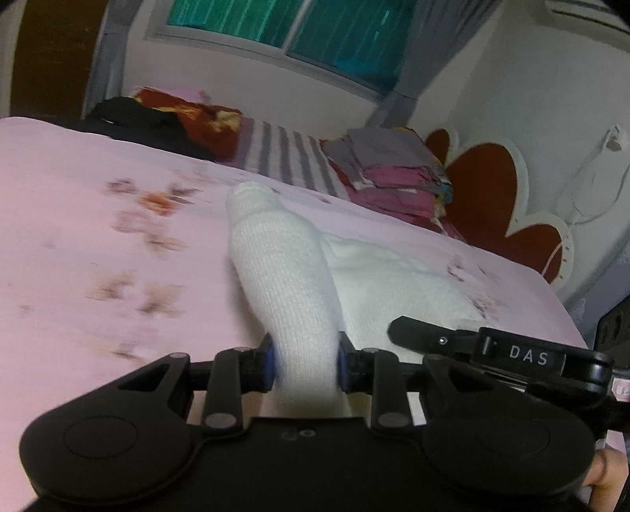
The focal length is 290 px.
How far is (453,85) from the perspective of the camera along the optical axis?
159.9 cm

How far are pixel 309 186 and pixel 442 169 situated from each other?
857mm

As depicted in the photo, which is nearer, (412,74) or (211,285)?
(211,285)

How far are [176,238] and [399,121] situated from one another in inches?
74.13

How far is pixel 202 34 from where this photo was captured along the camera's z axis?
124.2 cm

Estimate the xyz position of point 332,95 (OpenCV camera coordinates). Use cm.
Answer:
(16.0, -108.8, 163.7)

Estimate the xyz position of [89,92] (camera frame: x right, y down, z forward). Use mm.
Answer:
(-1293, -1024, 1129)

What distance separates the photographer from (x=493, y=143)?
1.26 meters

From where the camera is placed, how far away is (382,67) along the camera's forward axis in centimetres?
158.0

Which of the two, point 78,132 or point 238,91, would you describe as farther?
point 238,91

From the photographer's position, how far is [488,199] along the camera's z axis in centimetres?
128.8

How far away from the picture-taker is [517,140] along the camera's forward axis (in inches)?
46.48

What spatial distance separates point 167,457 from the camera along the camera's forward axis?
4.4 centimetres

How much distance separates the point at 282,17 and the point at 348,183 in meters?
1.16

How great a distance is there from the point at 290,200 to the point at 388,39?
1.77m

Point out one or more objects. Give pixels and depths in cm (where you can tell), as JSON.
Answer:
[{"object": "pink floral bedspread", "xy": [98, 236], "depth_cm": 26.7}, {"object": "white knit garment", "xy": [275, 268]}, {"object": "striped cloth", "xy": [287, 154], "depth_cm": 139.5}, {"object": "black tool part marked DAS", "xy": [528, 356]}]

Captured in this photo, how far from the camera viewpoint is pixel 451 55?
1.40 metres
